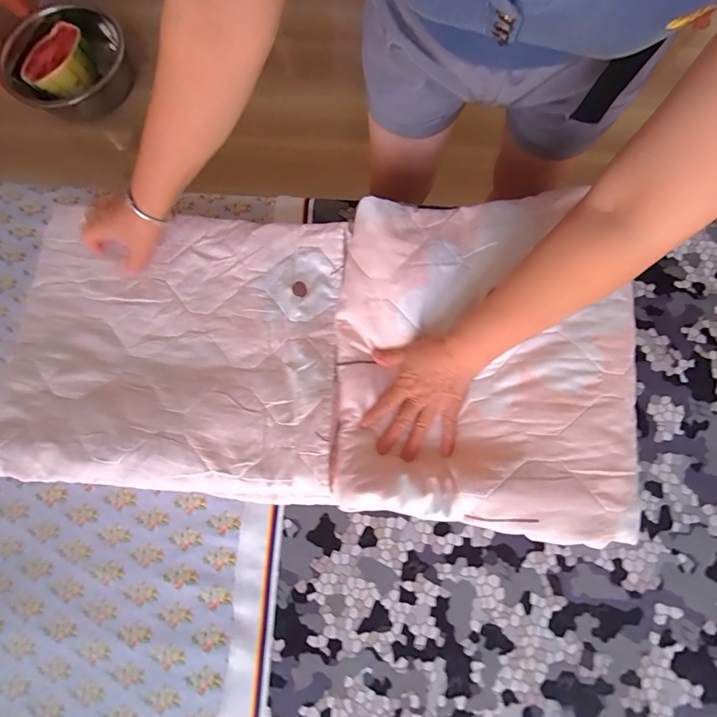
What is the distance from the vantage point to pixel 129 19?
126.1cm

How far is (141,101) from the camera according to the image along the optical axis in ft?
4.366

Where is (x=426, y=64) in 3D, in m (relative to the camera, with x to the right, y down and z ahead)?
(0.082, -0.353, 0.440)

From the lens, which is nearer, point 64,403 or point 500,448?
point 500,448

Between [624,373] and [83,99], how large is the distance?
173.6 cm

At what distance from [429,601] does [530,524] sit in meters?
0.176

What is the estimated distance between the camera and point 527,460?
13.84 inches

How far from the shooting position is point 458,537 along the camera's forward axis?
44.2 centimetres

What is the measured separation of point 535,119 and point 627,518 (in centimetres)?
50.8

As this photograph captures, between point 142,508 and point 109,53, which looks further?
point 109,53

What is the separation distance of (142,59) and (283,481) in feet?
5.212

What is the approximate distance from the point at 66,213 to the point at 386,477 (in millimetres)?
552

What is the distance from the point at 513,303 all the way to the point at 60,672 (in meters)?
0.647

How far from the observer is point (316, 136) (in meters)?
1.509

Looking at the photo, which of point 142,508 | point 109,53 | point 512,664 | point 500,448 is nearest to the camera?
point 500,448

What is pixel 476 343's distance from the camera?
0.364m

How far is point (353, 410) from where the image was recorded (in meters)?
0.435

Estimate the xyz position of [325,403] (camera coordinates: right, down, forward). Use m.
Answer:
(-0.036, 0.052, 0.427)

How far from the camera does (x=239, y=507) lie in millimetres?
464

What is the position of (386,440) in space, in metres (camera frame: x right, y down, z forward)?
(0.034, 0.097, 0.432)

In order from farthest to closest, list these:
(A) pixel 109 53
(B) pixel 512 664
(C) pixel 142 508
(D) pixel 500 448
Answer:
(A) pixel 109 53
(C) pixel 142 508
(B) pixel 512 664
(D) pixel 500 448

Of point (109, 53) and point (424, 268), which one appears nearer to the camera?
point (424, 268)

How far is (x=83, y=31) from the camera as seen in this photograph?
1313 millimetres
